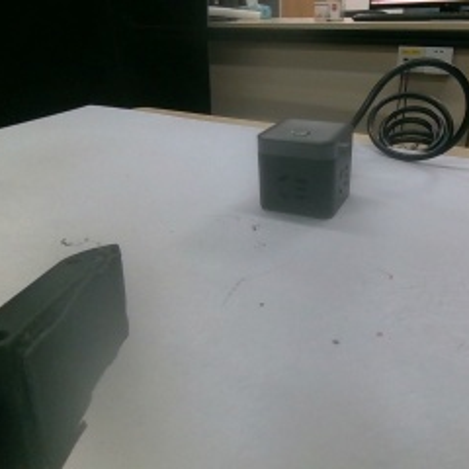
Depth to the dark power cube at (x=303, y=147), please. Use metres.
about 0.289 m
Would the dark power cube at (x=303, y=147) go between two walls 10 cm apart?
yep
